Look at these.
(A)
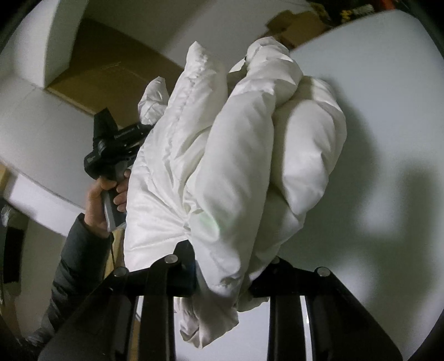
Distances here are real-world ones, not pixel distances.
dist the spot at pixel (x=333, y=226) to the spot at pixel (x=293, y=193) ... 9.4 centimeters
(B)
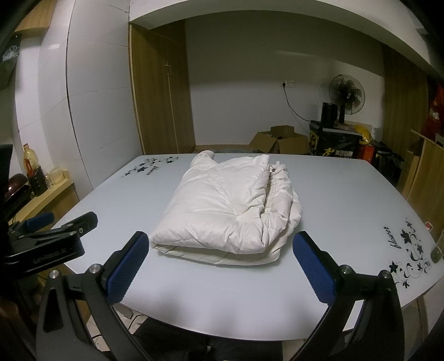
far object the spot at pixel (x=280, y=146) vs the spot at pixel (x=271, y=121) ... the spot at pixel (x=271, y=121)
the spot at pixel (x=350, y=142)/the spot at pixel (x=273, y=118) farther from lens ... the spot at pixel (x=273, y=118)
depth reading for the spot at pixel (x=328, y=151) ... 141.1 centimeters
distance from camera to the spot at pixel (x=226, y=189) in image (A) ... 7.3 centimeters
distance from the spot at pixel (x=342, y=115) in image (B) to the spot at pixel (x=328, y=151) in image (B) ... 47.7 centimeters
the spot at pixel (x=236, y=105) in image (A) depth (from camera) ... 8.2 centimeters
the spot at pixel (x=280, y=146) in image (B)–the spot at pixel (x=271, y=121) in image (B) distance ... 56.7 centimeters
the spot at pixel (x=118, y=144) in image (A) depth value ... 20.8 centimeters
